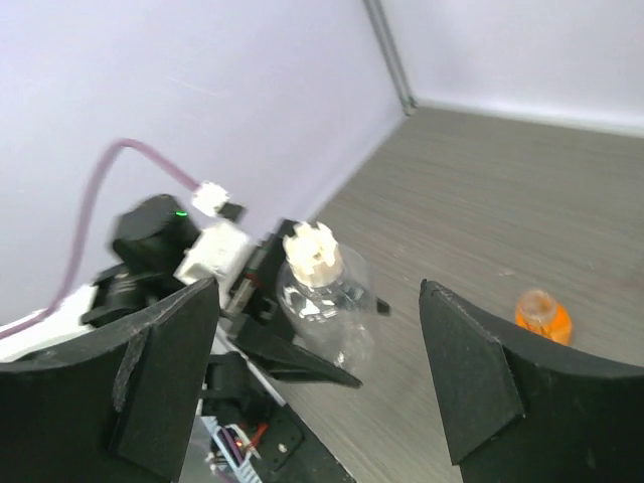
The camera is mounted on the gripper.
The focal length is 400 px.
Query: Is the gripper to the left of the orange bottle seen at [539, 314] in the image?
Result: yes
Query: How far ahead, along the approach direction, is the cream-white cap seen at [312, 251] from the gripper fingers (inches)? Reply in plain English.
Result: The remaining forward travel before the fingers are even with the cream-white cap seen at [312, 251] is 2.4 in.
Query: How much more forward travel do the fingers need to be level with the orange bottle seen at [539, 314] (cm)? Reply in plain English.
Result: Along the tool axis, the orange bottle seen at [539, 314] sits beyond the tool tip by 14.1 cm.
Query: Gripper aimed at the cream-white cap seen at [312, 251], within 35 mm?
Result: no
